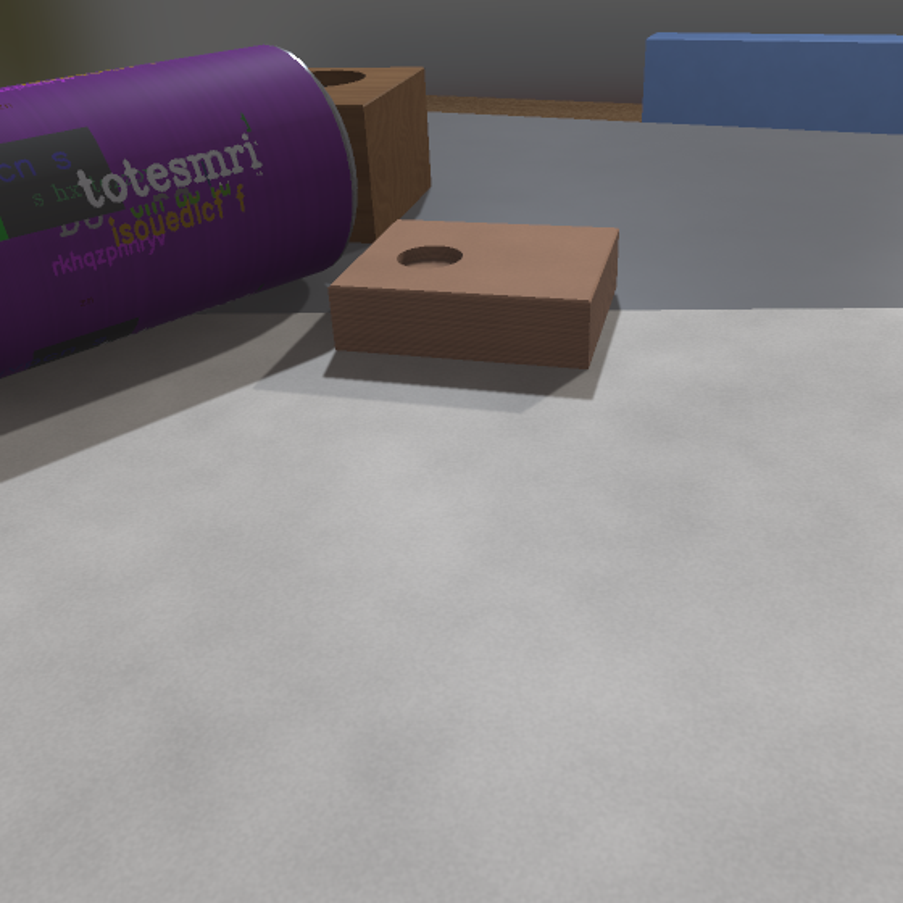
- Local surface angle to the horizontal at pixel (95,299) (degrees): 69 deg
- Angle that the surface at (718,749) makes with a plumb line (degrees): 90 deg
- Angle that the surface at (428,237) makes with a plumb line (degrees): 89 deg
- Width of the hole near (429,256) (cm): 1.8 cm
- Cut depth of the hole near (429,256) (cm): 0.4 cm
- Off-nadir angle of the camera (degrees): 59 deg
